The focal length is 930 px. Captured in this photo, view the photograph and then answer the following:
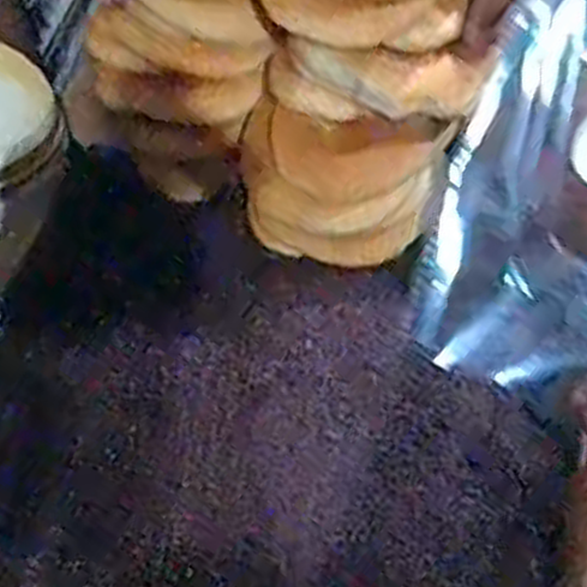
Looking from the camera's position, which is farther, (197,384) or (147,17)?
(147,17)

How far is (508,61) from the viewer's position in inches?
26.57

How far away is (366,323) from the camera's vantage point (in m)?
0.698

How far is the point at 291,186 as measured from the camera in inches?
29.00

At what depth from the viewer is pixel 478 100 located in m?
0.683

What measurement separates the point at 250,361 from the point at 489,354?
0.175m

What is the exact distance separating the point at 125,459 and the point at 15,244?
207 mm

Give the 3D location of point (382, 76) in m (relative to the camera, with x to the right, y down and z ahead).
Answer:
(0.062, -0.148, 0.683)

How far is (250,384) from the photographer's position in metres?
0.684

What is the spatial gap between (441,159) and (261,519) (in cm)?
28.9

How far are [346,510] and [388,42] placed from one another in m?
0.324

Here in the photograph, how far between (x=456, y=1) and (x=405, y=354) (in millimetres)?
241

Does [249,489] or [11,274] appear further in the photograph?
[11,274]

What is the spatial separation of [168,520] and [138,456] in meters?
0.055

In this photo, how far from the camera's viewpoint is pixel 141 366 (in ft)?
2.336

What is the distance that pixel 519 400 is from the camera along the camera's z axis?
66.2 cm

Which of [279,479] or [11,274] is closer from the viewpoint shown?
[279,479]

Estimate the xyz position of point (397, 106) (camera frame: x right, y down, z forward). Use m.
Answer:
(0.074, -0.129, 0.690)

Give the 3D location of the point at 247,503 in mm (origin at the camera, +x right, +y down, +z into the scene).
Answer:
(-32, 147, 638)

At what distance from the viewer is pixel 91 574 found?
604 mm

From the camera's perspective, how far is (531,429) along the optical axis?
25.76 inches
